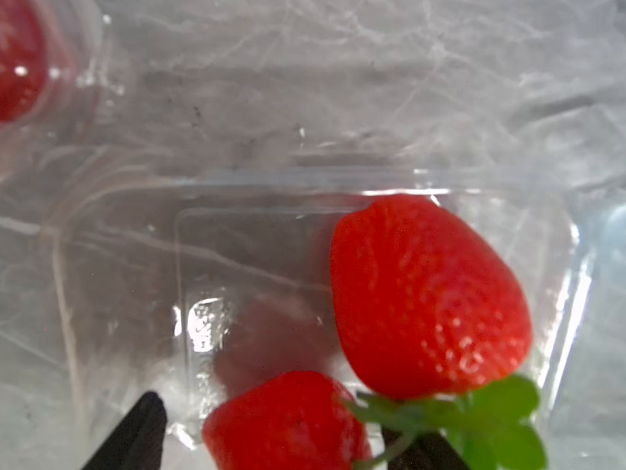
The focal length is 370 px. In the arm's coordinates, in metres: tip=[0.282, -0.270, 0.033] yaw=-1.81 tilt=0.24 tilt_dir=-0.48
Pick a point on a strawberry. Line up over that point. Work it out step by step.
Strawberry: at (285, 438)
Going straight down, the gripper lands at: (278, 411)
Error right in the picture ≈ 0.002 m
Error up in the picture ≈ -0.003 m
Picture right, in the arm's axes = (cos(yaw), sin(yaw)) = (cos(-1.81), sin(-1.81)) = (-0.237, -0.972)
Picture up, in the arm's axes = (-sin(yaw), cos(yaw)) = (0.972, -0.237)
Move = error right × picture right + error up × picture up = 0.002 × (-0.237, -0.972) + (-0.003) × (0.972, -0.237) = (-0.003, -0.001) m
New position = tip + move = (0.282, -0.270) + (-0.003, -0.001) = (0.279, -0.271) m
Distance to move = √((-0.003)² + (-0.001)²) = 0.003 m
Lined up to begin with (within 0.02 m)? 0.003 < 0.02, so yes
